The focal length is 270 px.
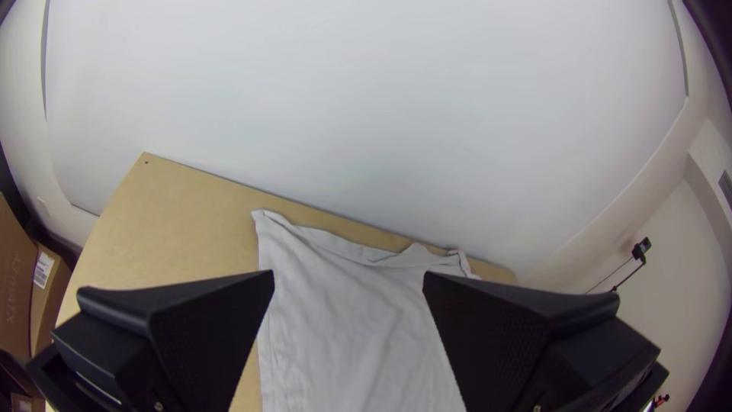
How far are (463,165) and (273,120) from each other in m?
0.398

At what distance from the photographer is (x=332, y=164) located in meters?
0.509

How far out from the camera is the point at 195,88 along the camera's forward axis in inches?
14.09

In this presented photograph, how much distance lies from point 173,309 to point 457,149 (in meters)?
0.540

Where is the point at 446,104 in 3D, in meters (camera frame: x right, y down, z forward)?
(0.173, -0.187, 0.421)

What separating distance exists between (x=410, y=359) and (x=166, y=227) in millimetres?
501

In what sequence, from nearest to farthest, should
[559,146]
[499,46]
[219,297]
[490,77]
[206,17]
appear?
[219,297] < [206,17] < [499,46] < [490,77] < [559,146]

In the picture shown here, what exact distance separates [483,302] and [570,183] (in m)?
0.829

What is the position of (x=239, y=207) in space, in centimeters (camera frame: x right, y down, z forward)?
(-20.9, -0.3, 47.2)

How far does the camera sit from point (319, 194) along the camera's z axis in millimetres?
567

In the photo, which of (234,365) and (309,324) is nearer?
(234,365)

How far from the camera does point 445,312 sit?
8.8cm

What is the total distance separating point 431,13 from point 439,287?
0.394m

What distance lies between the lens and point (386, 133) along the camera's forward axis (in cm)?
46.3

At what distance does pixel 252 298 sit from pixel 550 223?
38.98 inches

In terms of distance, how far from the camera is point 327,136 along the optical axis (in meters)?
0.462

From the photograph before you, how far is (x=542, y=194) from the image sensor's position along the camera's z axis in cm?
61.9

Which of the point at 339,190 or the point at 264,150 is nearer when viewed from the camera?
the point at 264,150

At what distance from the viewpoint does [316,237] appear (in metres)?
0.520

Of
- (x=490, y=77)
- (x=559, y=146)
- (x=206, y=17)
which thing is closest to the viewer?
(x=206, y=17)

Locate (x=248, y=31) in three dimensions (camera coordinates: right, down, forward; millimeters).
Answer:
(-149, -265, 306)

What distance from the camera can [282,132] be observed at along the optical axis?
0.446 meters
